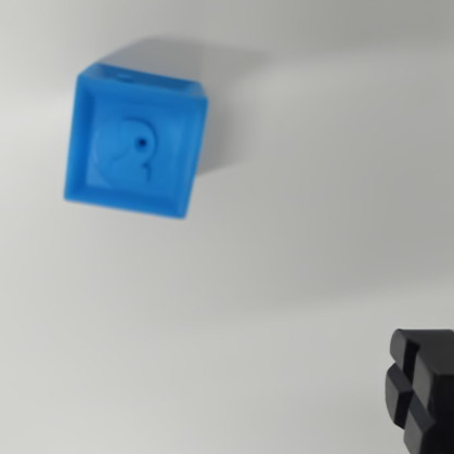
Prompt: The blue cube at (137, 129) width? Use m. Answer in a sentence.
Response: Side to side, the width of the blue cube at (137, 129) is about 0.053 metres.

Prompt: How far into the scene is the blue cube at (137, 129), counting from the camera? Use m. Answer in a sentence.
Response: The blue cube at (137, 129) sits 0.227 metres from the camera.

